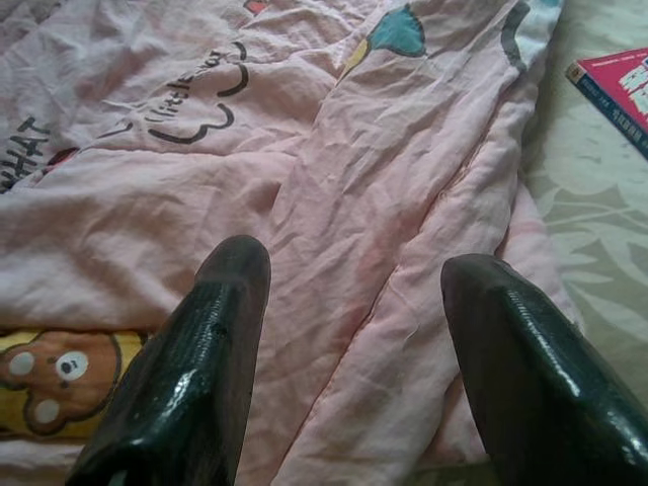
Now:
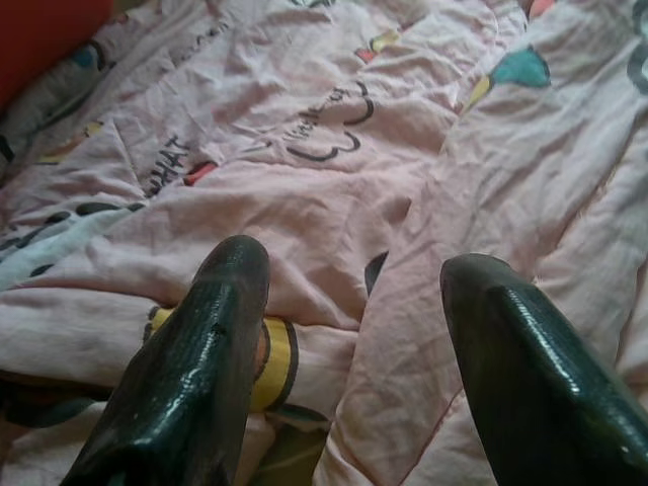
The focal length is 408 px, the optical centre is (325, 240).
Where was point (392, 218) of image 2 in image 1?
[259, 206]
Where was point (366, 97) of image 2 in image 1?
[241, 63]
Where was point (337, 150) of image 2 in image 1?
[207, 128]
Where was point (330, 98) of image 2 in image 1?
[206, 64]
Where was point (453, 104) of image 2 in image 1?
[336, 67]
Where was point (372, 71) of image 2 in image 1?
[254, 28]
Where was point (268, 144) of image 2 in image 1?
[129, 126]
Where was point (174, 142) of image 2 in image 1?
[31, 125]
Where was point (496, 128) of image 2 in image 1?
[368, 102]
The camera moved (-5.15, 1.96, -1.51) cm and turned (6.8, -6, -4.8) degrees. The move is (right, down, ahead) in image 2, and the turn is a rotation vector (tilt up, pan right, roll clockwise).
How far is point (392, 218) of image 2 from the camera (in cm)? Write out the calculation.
Match in image 1: (259, 206)
Lens distortion: small
Without the rotation = (259, 206) rotated by (-6.8, 6, 4.8) degrees = (303, 251)
Shift in x = 303 - 392 = -89 px
Pixels from centre = 303 - 325 = -22 px
Depth = (focal length · move right - pixels from centre · move ahead) / shift = (408 · (-5.15) - (-22) · (-1.51)) / (-89) = (-2101.2 - 33.22) / (-89) = -2134.42 / (-89) = 24.0 cm
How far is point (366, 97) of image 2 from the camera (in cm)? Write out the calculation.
Match in image 1: (241, 63)
Lens distortion: small
Without the rotation = (241, 63) rotated by (-6.8, 6, 4.8) degrees = (300, 116)
Shift in x = 300 - 366 = -66 px
Pixels from centre = 300 - 325 = -25 px
Depth = (focal length · move right - pixels from centre · move ahead) / shift = (408 · (-5.15) - (-25) · (-1.51)) / (-66) = (-2101.2 - 37.75) / (-66) = -2138.95 / (-66) = 32.4 cm
